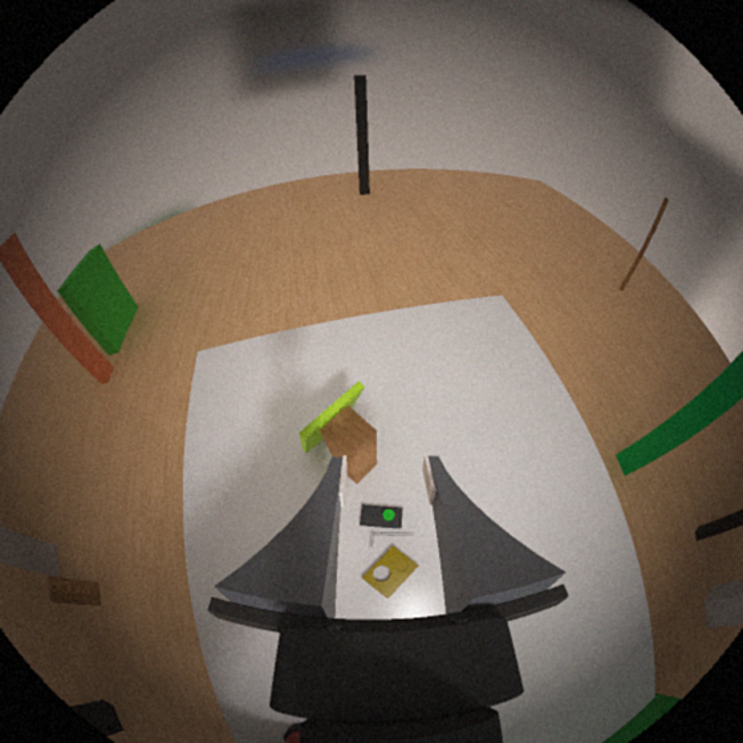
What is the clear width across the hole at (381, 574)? About 2.7 cm.
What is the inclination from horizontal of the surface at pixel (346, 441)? About 0°.
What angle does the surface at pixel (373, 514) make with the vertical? About 90°.
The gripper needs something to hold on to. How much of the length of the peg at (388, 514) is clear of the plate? About 1.5 cm.
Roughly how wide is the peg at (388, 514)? About 1.8 cm.
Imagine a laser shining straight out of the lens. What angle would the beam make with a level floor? About 55°.
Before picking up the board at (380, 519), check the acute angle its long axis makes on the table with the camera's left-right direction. About 6°.
